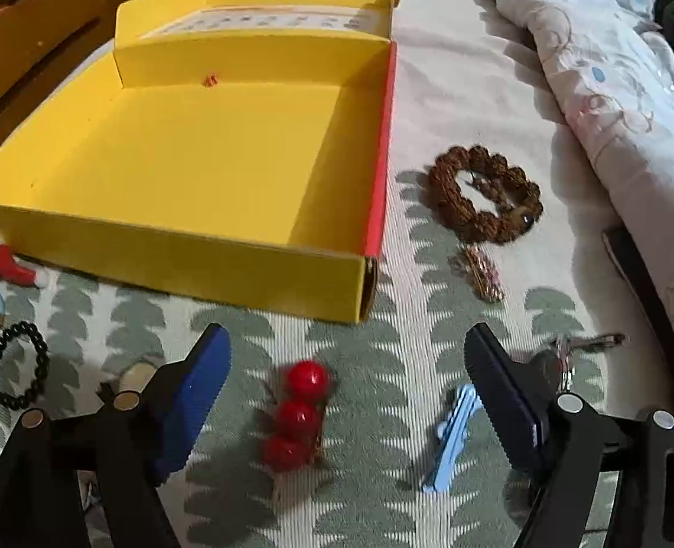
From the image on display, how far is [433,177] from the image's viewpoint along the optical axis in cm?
23.9

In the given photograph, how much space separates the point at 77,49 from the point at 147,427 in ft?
4.435

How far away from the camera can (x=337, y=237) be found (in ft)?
0.702

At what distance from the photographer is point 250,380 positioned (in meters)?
0.175

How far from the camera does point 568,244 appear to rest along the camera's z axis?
0.767 feet

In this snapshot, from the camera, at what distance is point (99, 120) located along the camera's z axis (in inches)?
12.16

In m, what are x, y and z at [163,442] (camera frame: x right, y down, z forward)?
(-0.038, 0.038, 0.069)

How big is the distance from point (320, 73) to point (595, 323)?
32.2 centimetres

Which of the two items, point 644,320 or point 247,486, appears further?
point 644,320

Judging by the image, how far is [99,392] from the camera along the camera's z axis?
17.4cm

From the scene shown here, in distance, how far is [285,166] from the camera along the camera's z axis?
25.1 cm

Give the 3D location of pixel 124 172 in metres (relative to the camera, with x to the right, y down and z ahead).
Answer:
(-0.175, -0.079, 0.256)

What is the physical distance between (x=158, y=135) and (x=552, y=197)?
34.3 centimetres

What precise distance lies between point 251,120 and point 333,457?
26.2 centimetres

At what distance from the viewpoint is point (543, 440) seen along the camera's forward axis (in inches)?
2.58

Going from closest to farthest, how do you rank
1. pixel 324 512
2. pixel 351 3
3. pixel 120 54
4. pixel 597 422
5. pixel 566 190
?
pixel 597 422
pixel 324 512
pixel 566 190
pixel 120 54
pixel 351 3

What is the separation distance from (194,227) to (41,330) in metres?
0.142

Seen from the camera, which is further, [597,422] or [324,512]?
[324,512]

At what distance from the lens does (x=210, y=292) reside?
18.3 cm

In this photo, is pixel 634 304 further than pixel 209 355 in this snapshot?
Yes

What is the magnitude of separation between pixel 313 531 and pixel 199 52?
410mm

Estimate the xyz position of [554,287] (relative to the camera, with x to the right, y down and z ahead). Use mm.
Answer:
(143, 12, 212)

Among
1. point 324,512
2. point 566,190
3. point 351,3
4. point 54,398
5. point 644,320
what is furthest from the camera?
point 351,3
